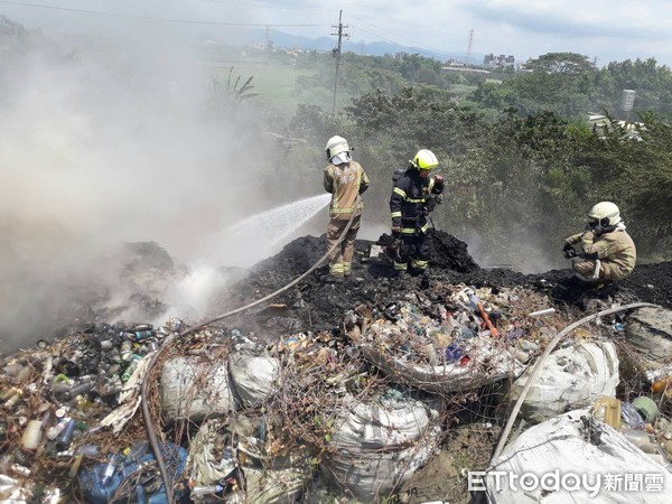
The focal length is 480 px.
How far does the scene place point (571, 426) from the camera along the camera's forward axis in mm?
3725

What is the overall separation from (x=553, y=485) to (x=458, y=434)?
1.18 meters

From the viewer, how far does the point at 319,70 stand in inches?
2146

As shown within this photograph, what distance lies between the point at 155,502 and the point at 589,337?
4159 millimetres

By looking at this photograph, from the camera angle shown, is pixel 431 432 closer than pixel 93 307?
Yes

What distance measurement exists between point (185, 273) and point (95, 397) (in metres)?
2.82

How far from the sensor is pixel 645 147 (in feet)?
39.6

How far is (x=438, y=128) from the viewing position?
69.5ft

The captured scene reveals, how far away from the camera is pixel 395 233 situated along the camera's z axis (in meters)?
6.20

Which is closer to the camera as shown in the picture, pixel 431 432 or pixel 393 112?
pixel 431 432

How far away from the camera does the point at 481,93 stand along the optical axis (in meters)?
64.1

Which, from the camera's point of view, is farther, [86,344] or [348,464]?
[86,344]

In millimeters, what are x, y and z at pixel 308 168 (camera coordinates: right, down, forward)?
(-1094, -3327, 19234)

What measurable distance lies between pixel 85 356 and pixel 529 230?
11.7m

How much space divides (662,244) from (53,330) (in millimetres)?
13112

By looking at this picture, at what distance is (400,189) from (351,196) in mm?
633

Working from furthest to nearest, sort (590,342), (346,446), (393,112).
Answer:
(393,112)
(590,342)
(346,446)

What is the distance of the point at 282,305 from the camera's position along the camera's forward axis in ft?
18.1

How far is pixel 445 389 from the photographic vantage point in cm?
413

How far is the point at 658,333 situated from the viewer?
4.86m

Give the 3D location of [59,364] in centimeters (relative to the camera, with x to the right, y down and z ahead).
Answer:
(-249, 102, 436)

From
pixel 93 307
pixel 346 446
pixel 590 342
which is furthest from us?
pixel 93 307

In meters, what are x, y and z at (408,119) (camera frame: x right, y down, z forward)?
(3.36, -6.17, 22.42)
